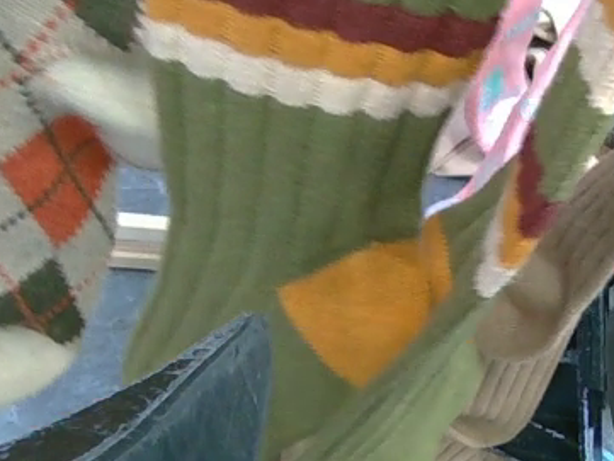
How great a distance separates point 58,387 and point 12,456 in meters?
0.379

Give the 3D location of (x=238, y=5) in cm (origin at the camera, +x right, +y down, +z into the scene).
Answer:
(-1.3, -4.6, 15.7)

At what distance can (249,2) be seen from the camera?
0.508 feet

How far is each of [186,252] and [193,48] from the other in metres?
0.064

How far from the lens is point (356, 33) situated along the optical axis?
0.505 feet

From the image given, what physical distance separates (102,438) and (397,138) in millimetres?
103

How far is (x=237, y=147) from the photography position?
18.3 centimetres

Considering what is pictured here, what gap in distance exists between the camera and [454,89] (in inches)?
6.31

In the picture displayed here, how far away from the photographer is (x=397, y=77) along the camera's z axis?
0.523ft

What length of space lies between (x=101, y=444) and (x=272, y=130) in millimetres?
101

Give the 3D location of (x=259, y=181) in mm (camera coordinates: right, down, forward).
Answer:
(-11, -12, 187)

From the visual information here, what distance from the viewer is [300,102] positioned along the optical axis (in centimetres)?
16.9

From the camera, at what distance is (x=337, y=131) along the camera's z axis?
17.2 cm

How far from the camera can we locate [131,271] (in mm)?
508

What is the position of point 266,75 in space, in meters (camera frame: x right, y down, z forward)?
(-0.008, -0.034, 0.167)

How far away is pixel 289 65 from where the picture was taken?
0.535 feet
